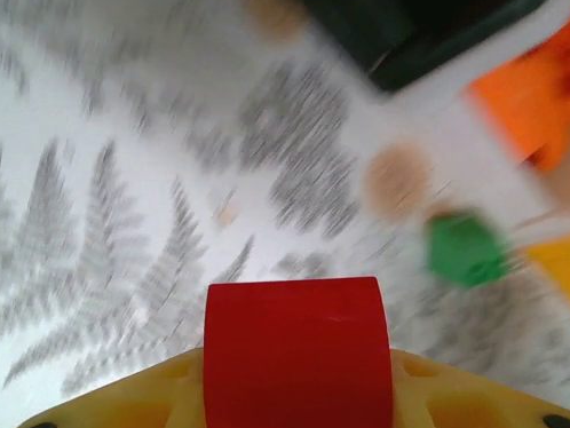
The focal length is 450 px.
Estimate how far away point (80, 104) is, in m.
0.164
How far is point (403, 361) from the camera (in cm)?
8.4
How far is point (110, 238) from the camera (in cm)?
17.9
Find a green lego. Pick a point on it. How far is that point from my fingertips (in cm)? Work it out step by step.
Where the fingertips would meet: pixel (298, 370), depth ≈ 9.4 cm
Green lego: pixel (467, 255), depth ≈ 22.9 cm
Forward = object depth - fingertip depth = 22.9 - 9.4 = 13.5 cm
Right of the fingertips ≈ 9.0 cm
Down from the fingertips ≈ -1.0 cm
Distance = √(forward² + right² + down²) = √(13.5² + 9.0² + (-1.0)²) = 16.3 cm
